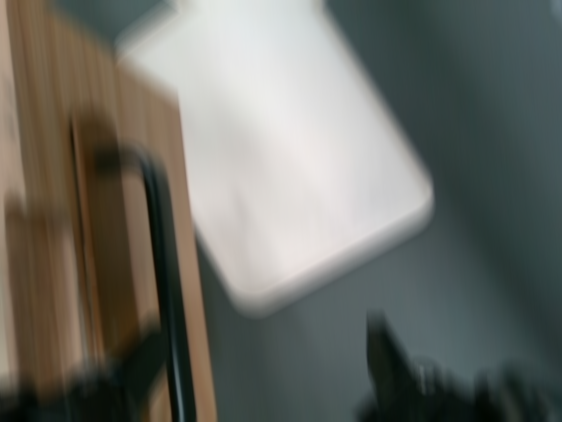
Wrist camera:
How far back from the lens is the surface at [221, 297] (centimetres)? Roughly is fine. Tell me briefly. Looks like 44 cm.
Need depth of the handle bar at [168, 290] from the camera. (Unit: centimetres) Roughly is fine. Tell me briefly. Around 18 cm.
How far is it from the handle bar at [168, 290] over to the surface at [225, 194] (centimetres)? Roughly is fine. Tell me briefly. 27 cm or so.
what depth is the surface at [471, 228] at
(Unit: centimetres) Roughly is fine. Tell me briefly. The depth is 39 cm.
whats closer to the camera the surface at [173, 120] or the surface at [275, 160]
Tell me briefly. The surface at [173, 120], I think.
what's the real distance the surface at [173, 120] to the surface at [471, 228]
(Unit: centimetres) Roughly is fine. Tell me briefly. They're about 34 cm apart.
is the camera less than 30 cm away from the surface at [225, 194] no
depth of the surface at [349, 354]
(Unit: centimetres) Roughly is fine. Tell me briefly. Maybe 41 cm.
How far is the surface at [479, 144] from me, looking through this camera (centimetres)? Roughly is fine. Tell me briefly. Approximately 38 cm.
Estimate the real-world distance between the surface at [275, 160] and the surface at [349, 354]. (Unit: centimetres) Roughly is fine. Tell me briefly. 26 cm
